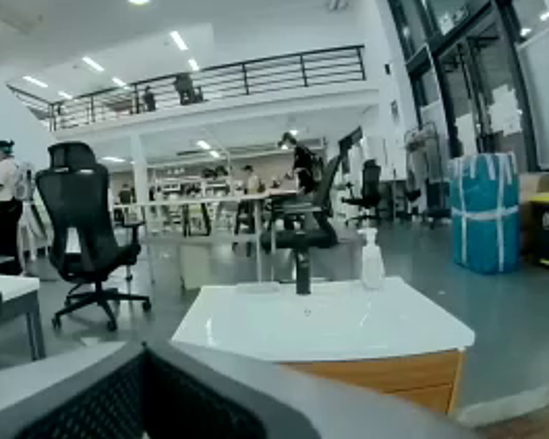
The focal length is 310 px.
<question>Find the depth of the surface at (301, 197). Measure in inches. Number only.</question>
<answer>150.6</answer>
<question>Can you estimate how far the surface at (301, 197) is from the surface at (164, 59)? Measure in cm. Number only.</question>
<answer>588.2</answer>
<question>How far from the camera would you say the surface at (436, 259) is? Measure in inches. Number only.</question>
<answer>122.4</answer>
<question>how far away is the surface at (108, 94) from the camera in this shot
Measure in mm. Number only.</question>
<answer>6691</answer>
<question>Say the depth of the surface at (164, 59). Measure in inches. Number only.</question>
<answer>279.7</answer>
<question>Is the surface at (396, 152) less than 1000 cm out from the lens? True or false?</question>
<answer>true</answer>
